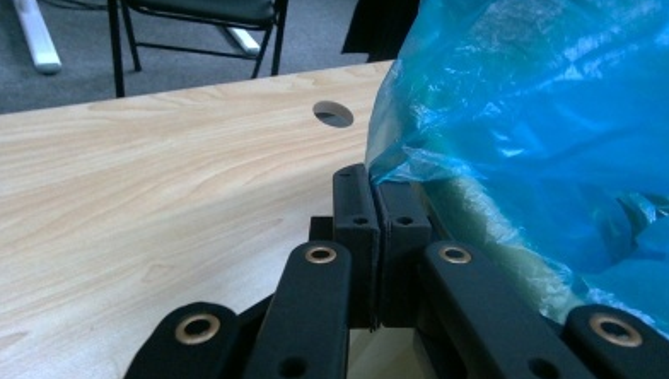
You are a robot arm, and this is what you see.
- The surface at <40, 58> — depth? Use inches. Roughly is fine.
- 46 inches
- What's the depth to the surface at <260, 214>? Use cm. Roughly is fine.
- 31 centimetres
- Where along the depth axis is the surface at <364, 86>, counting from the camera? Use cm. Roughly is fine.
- 50 centimetres
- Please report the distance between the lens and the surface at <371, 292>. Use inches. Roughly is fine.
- 3 inches
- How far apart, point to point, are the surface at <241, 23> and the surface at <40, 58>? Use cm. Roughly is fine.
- 75 centimetres
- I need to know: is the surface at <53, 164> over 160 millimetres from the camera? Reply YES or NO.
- YES
